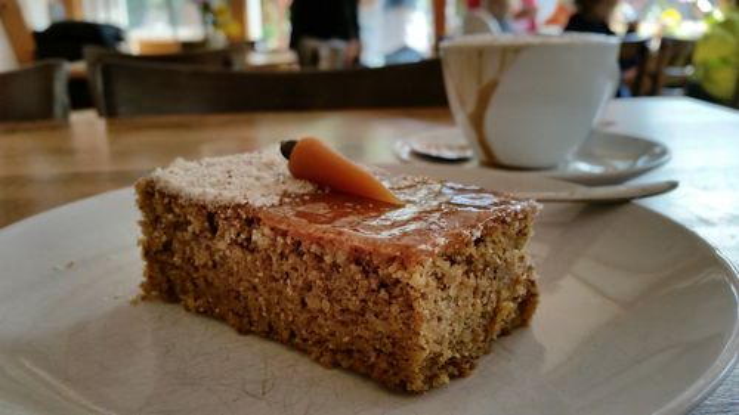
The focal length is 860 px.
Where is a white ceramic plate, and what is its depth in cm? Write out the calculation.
Position in the image: (577, 169)
Edge pixels: (393, 148), (668, 160)
Size in pixels = √((668 - 393)² + (160 - 148)²) = 275 px
Actual size ≈ 16.9 cm
Distance from the camera = focal length · actual size / size in pixels = 860 · 16.9 / 275 = 52.9 cm
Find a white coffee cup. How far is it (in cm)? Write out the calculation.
Position in the image: (528, 93)
Edge pixels: (450, 104), (618, 81)
Size in pixels = √((618 - 450)² + (104 - 81)²) = 170 px
Actual size ≈ 9.9 cm
Distance from the camera = focal length · actual size / size in pixels = 860 · 9.9 / 170 = 50.1 cm
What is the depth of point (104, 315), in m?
0.356
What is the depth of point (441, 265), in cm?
31.7
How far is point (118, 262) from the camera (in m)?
0.393
